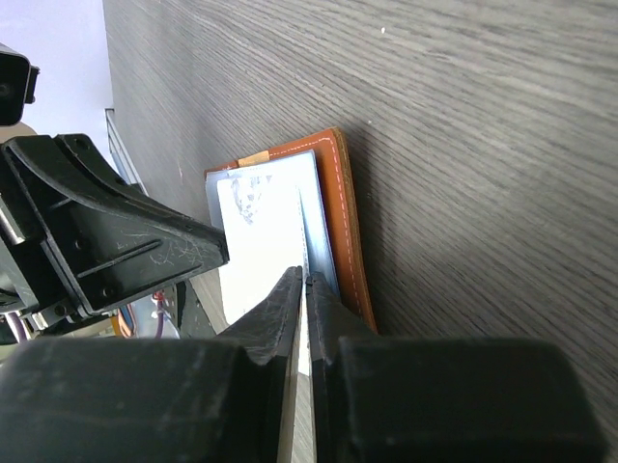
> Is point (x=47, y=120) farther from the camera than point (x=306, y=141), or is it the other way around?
point (x=47, y=120)
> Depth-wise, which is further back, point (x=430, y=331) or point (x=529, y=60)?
point (x=430, y=331)
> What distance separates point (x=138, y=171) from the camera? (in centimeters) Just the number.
47.4
